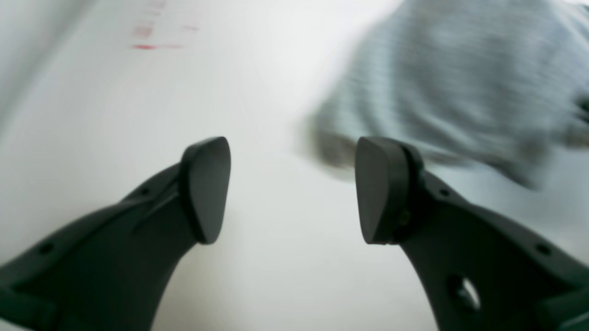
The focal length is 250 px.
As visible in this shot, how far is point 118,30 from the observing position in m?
0.352

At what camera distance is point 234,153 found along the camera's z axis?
218 mm

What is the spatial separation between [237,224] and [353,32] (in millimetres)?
231

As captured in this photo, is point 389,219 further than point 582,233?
No

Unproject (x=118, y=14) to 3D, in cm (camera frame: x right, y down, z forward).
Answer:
(-27.4, -23.3, 37.2)

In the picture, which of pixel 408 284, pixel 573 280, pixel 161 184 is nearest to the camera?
pixel 573 280

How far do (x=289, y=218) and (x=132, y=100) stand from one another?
22.6 cm

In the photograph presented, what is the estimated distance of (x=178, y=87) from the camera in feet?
0.894

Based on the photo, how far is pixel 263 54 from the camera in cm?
27.6

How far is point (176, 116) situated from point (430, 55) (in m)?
0.257

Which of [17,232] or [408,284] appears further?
[17,232]

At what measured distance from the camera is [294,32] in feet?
0.932

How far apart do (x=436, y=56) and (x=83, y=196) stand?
1.162ft

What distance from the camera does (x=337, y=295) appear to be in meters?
0.157

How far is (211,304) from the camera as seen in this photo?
0.542ft

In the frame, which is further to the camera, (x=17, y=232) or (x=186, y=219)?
(x=17, y=232)

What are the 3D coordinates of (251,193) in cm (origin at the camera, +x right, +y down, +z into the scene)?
(-3.8, 2.1, 19.9)

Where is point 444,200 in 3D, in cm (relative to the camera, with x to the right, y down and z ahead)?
(4.0, 0.9, 6.9)

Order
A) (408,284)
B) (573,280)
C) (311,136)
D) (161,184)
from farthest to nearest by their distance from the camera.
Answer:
1. (311,136)
2. (408,284)
3. (161,184)
4. (573,280)

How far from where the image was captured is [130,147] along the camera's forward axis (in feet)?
0.794

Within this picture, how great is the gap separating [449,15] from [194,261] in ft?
1.101

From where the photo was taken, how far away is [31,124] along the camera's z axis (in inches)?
11.27

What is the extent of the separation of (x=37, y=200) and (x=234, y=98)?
8.21 inches
